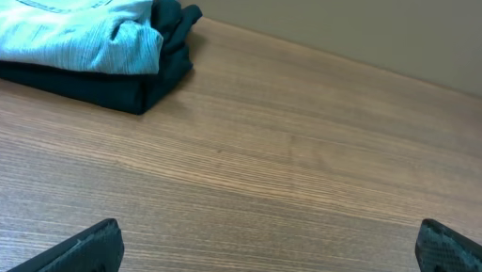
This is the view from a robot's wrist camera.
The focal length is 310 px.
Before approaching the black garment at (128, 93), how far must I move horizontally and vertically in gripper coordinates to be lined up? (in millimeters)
Move 142 millimeters left and 30 millimeters down.

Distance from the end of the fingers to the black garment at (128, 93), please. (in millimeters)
258 millimeters in a straight line.

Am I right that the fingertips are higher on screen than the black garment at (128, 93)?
No.

